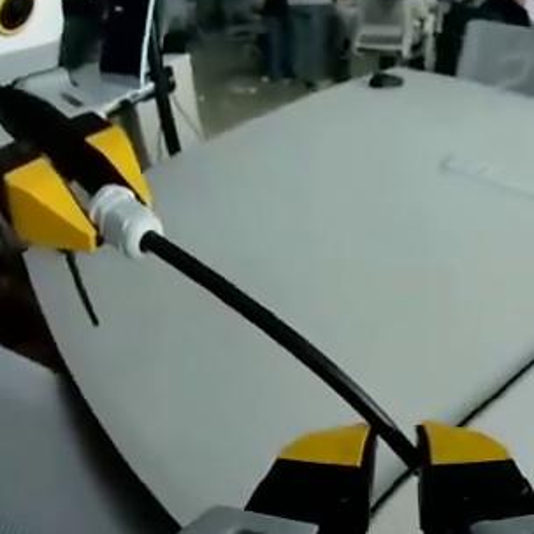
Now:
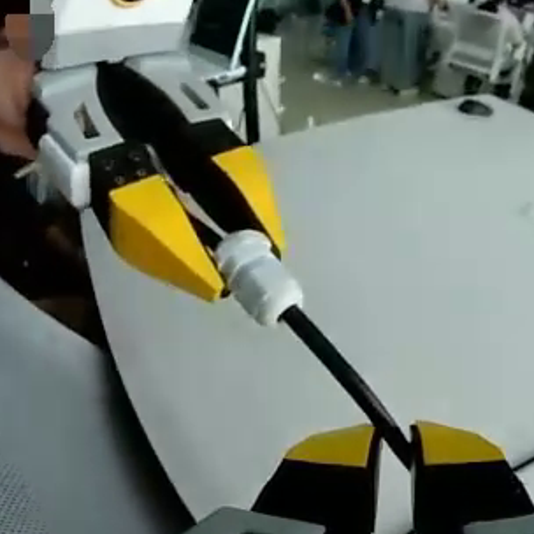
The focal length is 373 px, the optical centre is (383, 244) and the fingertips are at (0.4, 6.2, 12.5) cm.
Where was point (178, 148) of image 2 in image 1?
[58, 139]
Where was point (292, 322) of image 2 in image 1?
[168, 257]
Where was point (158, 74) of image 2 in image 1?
[42, 88]
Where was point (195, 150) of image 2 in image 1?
[73, 137]
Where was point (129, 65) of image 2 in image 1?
[18, 86]
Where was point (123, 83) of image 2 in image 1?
[13, 99]
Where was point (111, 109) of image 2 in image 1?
[5, 120]
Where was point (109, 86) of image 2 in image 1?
[2, 104]
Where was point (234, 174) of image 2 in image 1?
[103, 148]
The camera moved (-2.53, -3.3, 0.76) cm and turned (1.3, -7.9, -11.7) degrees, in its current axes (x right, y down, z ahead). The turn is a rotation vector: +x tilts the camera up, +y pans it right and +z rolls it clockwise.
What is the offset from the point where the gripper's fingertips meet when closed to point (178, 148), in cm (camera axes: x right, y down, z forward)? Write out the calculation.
In image 1: (58, 139)
Lens distortion: too large to triangulate
Depth ≈ 14.0 cm
Right of the camera ≈ -8.9 cm
Down from the camera ≈ -4.2 cm
Offset = (right, down, depth) - fingertips = (-8.9, -4.2, 14.0) - (0.4, 6.2, 12.5) = (-9.3, -10.4, 1.5) cm
If I closed now, would that point be between the fingertips? no
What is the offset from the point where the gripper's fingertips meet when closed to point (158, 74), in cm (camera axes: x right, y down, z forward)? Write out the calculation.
In image 1: (42, 88)
Lens distortion: too large to triangulate
Depth ≈ 14.8 cm
Right of the camera ≈ -11.3 cm
Down from the camera ≈ -8.6 cm
Offset = (right, down, depth) - fingertips = (-11.3, -8.6, 14.8) - (0.4, 6.2, 12.5) = (-11.7, -14.8, 2.3) cm
If I closed now, would that point be between the fingertips? no
